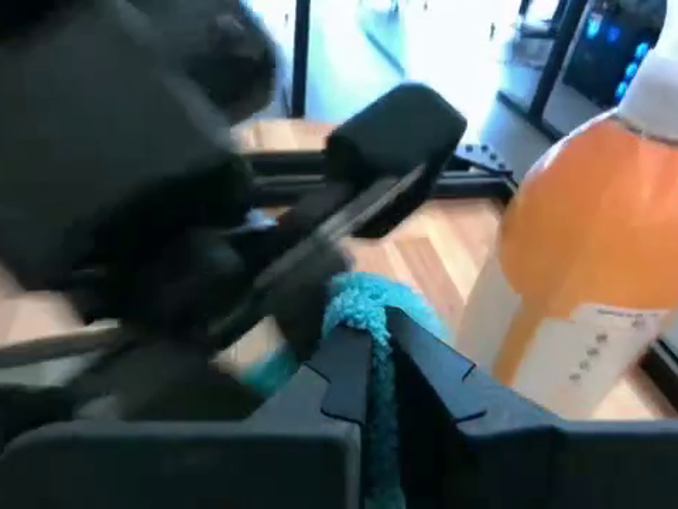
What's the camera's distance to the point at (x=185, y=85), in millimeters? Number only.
85
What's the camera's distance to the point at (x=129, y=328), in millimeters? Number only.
120
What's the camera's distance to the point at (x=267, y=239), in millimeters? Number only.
132
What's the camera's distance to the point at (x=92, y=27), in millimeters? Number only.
80
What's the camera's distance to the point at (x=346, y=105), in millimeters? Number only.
2408
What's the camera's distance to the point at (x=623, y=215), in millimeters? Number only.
173
